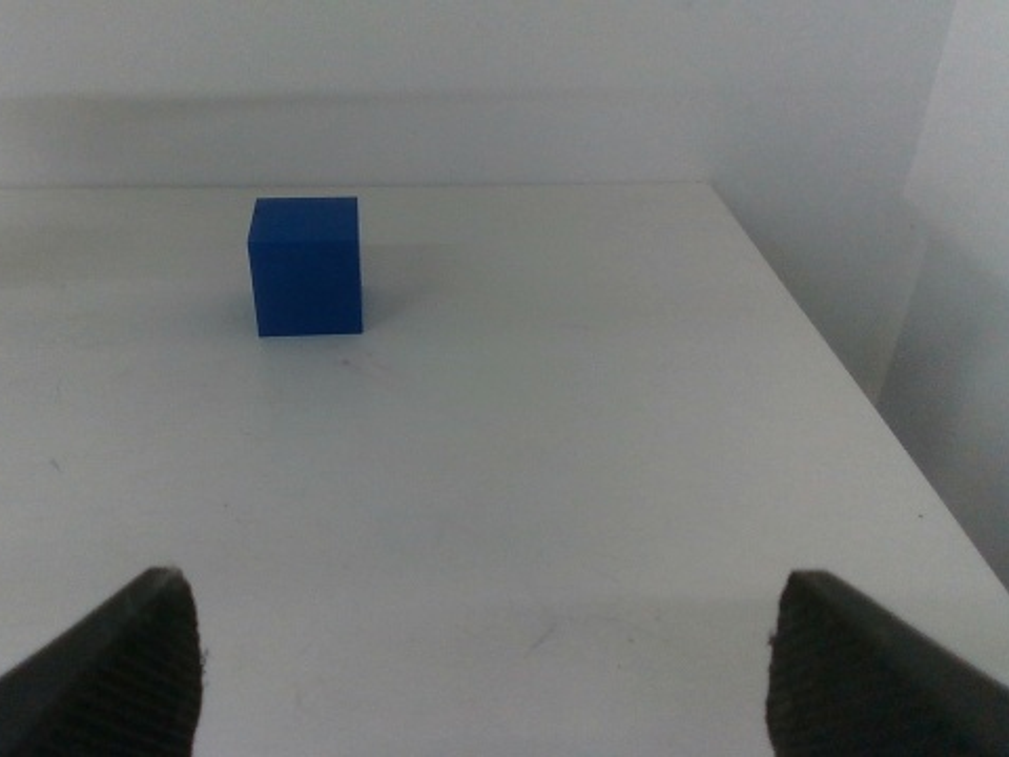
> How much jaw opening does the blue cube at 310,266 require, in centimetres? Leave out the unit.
5.1
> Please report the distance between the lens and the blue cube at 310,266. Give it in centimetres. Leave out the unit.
44.9
